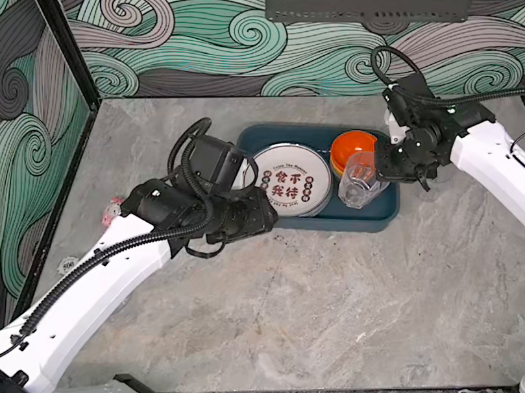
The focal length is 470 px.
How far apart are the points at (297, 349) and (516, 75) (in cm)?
90.1
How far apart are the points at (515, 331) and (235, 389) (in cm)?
51.2
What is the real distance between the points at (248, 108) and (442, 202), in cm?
53.7
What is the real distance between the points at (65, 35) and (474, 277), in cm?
104.8
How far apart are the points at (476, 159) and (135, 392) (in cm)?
55.3
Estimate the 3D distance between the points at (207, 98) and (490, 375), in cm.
90.1
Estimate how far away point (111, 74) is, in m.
1.24
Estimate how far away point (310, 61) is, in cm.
120.8
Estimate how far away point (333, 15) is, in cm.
107.0
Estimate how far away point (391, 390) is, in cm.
81.5
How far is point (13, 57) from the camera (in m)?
0.94
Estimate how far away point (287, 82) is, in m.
1.25
